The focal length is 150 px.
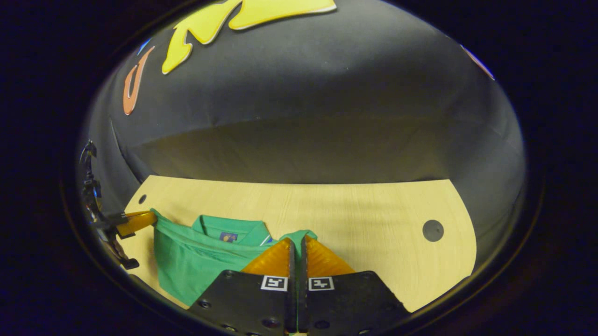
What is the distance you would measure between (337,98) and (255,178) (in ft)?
0.83

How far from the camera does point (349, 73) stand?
0.13 m

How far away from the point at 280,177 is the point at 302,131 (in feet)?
0.45

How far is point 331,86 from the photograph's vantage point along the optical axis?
0.14m

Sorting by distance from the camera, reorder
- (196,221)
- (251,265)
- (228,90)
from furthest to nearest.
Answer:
(196,221), (228,90), (251,265)

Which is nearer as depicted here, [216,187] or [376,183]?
[376,183]

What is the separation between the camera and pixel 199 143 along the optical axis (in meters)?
0.25

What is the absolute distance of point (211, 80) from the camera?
14.7 cm

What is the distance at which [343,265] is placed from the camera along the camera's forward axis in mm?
83

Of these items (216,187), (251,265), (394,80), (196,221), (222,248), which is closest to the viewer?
(251,265)

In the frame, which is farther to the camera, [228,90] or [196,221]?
[196,221]

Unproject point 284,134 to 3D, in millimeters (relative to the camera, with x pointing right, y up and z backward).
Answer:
(-23, 64, -215)

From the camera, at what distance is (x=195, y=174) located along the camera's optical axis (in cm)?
34.4

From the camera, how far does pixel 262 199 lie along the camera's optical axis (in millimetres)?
298

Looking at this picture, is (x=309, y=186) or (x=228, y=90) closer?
(x=228, y=90)

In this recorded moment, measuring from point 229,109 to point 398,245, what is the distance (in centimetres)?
35.9

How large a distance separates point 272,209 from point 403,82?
1.046ft

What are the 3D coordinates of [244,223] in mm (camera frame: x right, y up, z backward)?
(-102, -108, -246)

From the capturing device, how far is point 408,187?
0.27 meters

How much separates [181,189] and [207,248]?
26.8 centimetres

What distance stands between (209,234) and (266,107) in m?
0.27

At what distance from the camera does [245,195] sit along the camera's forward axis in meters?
0.31

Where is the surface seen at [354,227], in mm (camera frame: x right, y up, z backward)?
(92, -105, -224)
